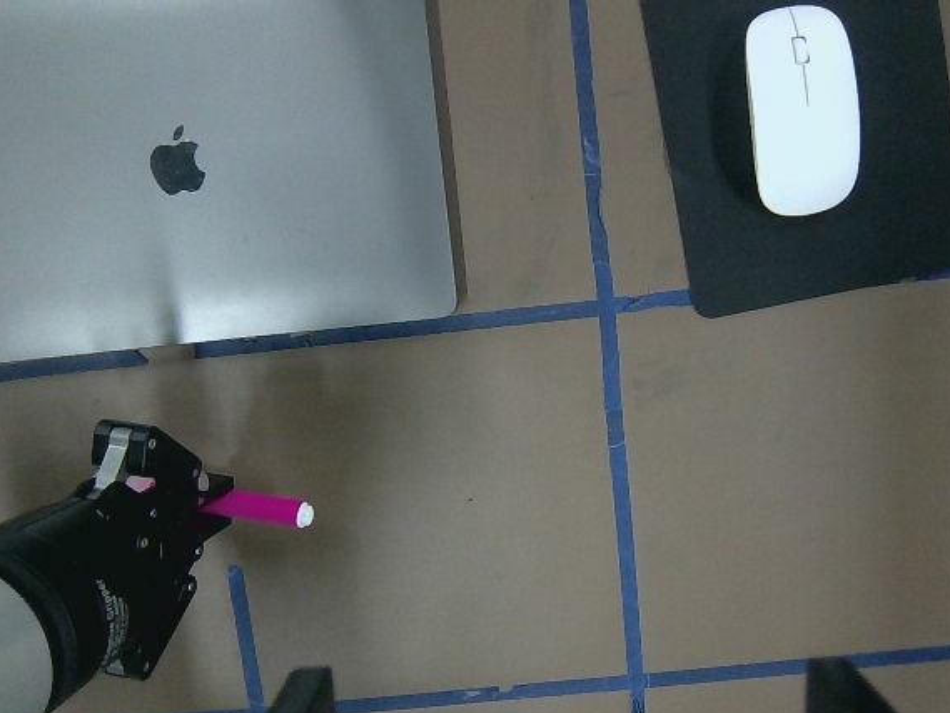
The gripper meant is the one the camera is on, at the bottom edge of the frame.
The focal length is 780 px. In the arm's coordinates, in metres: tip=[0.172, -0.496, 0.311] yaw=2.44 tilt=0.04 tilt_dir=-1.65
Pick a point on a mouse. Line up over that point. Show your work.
Mouse: at (798, 50)
Where the gripper would land: (540, 452)
Gap right in the image ≈ 0.144 m
Gap up in the image ≈ 0.220 m
Image right, in the arm's axes = (cos(yaw), sin(yaw)) = (cos(2.44), sin(2.44)) = (-0.764, 0.645)
Image up, in the arm's axes = (-sin(yaw), cos(yaw)) = (-0.645, -0.764)
Move = gap right · image right + gap up · image up = 0.144 · (-0.764, 0.645) + 0.220 · (-0.645, -0.764) = (-0.252, -0.075) m
Target = tip + move = (0.172, -0.496) + (-0.252, -0.075) = (-0.080, -0.571) m
Distance to move = √((-0.252)² + (-0.075)²) = 0.263 m
Lined up already (within 0.02 m)? 0.263 ≥ 0.02, so no
